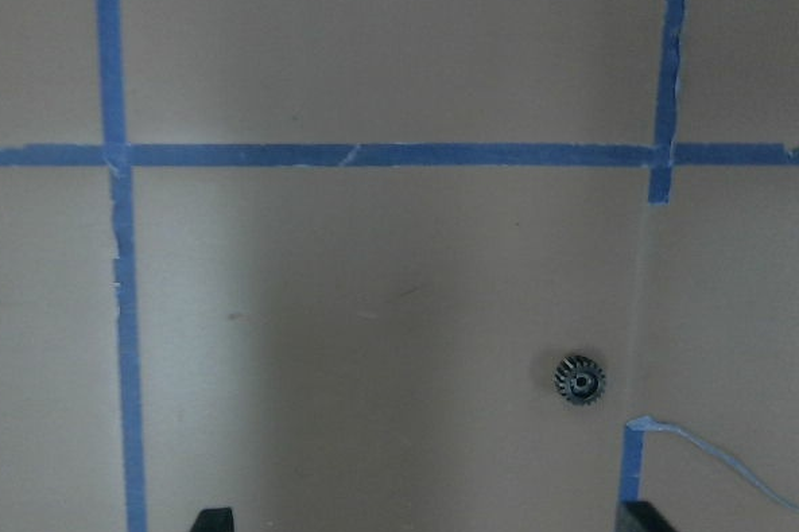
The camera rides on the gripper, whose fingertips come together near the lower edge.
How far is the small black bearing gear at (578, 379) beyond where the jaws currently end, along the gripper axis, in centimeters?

13.5cm

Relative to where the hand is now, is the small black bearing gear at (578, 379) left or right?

right

